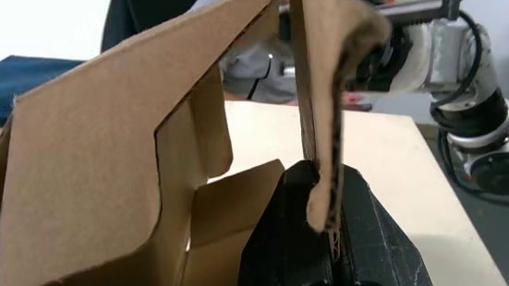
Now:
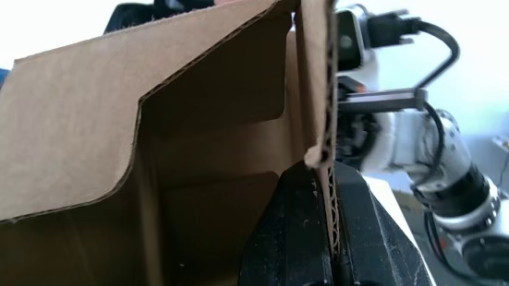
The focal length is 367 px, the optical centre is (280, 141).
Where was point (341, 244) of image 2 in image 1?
on the gripper
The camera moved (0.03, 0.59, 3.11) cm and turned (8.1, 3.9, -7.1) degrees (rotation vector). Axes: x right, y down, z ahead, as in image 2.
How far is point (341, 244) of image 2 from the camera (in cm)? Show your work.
In image 1: it moves with the camera, so can't triangulate
Estimated depth ~ 6.3 cm
